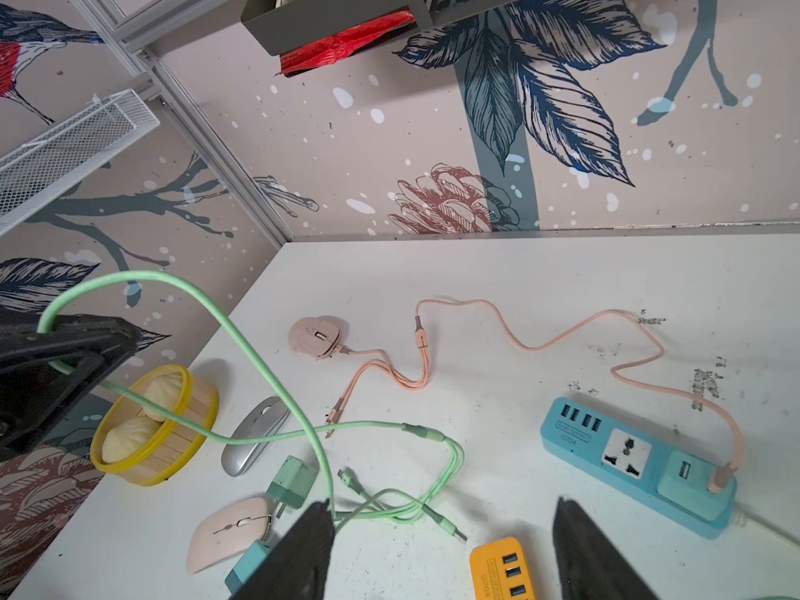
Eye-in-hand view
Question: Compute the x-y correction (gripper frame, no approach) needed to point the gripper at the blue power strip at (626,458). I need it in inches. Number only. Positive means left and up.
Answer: (-6.5, -6.6)

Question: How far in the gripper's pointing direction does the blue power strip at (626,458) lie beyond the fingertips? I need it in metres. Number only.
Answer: 0.177

